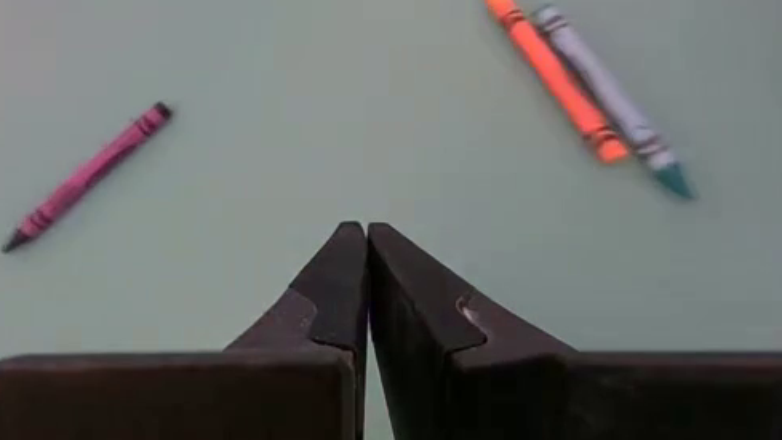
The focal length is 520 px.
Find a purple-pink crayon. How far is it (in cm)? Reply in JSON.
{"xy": [90, 175], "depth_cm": 24.0}
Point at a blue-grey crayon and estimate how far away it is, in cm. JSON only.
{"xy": [651, 148], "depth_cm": 20.2}
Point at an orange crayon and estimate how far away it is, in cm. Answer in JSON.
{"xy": [590, 122], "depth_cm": 20.4}
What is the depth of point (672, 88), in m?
0.216
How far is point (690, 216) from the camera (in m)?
0.193
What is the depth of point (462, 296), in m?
0.072
